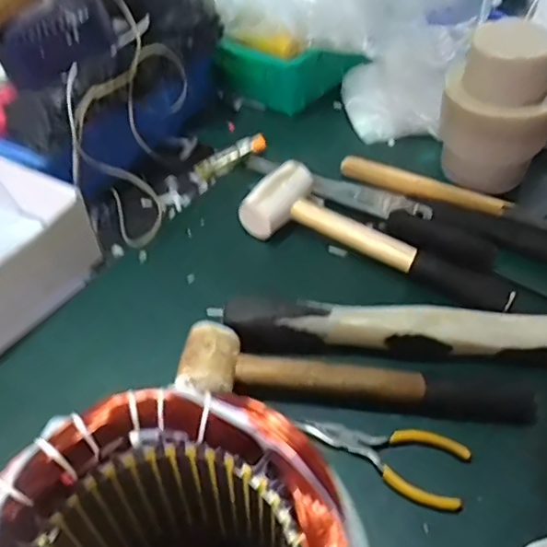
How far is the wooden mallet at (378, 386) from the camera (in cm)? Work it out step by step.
Edge pixels: (183, 350), (530, 422)
Physical span parallel to the image plane: about 26.5 cm
Apparent span = sqrt((530 - 183)^2 + (422 - 350)^2) = 354 px
Focal length: about 560 px
Distance = focal length * physical span / apparent span = 560 * 26.5 / 354 = 41.9 cm
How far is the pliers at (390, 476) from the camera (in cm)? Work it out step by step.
Edge pixels: (295, 422), (461, 508)
Physical span parallel to the image plane: about 13.2 cm
Apparent span = sqrt((461 - 295)^2 + (508 - 422)^2) = 187 px
Distance = focal length * physical span / apparent span = 560 * 13.2 / 187 = 39.5 cm
